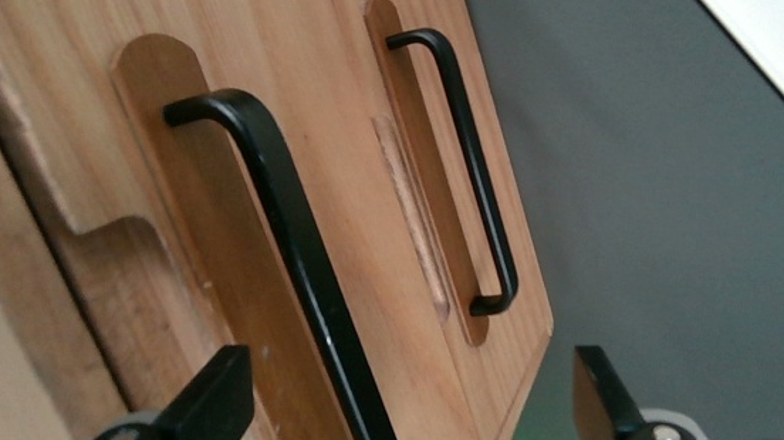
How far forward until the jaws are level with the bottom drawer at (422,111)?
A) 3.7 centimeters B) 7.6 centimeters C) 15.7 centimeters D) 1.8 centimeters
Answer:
C
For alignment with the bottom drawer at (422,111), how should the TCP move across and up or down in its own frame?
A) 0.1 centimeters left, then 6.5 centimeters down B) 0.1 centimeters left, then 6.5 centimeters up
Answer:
B
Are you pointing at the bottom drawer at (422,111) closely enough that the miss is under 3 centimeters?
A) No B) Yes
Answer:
A
